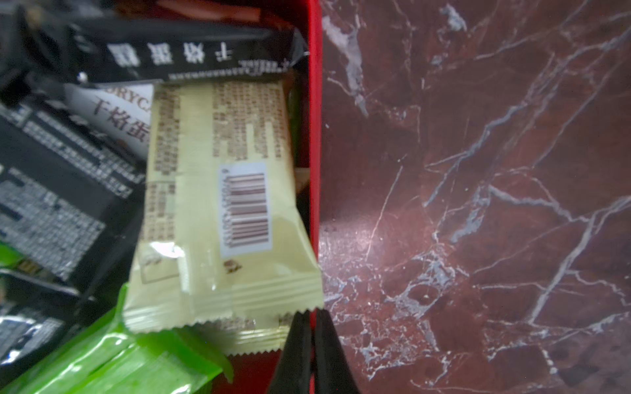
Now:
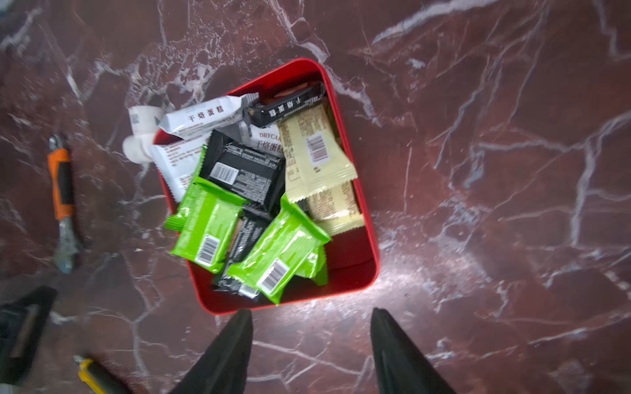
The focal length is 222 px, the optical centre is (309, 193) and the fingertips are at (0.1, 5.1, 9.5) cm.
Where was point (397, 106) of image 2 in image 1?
[403, 88]
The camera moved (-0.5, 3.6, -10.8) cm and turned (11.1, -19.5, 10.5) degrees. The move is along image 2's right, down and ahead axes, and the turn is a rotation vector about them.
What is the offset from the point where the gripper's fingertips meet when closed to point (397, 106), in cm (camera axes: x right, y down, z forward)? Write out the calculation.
Match in image 1: (403, 88)
Lens distortion: small
Without the rotation = (403, 88) rotated by (-11.1, 19.5, -10.5) degrees = (475, 97)
Shift in x = 475 − 397 = 78 px
Pixels from centre = 475 − 309 = 166 px
Depth = (focal length × move right − pixels from centre × move ahead) / shift = (222 × (-0.5) − 166 × (-10.8)) / 78 = (-111 − (-1792.8)) / 78 = 1681.8 / 78 = 21.6 cm
Right of the camera ≈ 8.5 cm
Down from the camera ≈ -7.9 cm
From the fingertips = (right, down, depth) − fingertips = (8.5, -7.9, 21.6) − (0.1, 5.1, 9.5) = (8.4, -13.0, 12.1) cm
Would closing now pinch that exact spot? no
